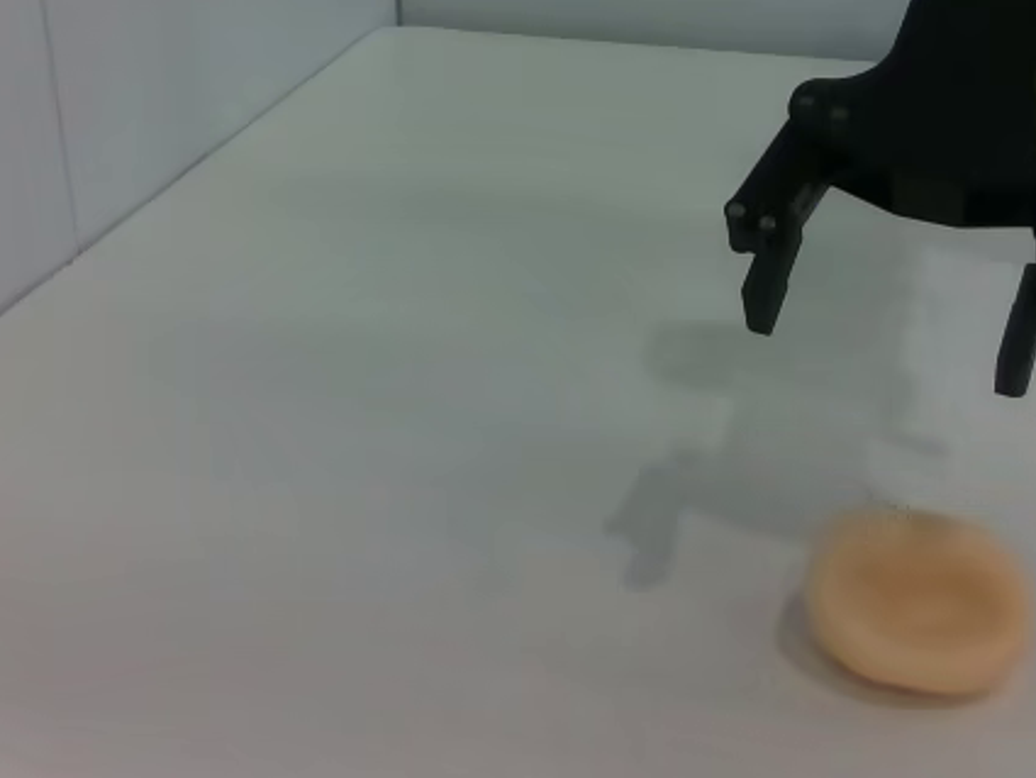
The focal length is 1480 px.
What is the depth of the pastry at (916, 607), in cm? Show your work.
Actual span ≈ 5.5 cm
Endpoints: (895, 692), (940, 512)
Span in pixels = √((940 - 895)² + (692 - 512)²) = 186 px
Depth = focal length · actual span / span in pixels = 1480 · 5.5 / 186 = 43.8 cm
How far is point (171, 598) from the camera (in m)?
0.46
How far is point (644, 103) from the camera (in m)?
0.85
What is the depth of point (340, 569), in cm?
47.0
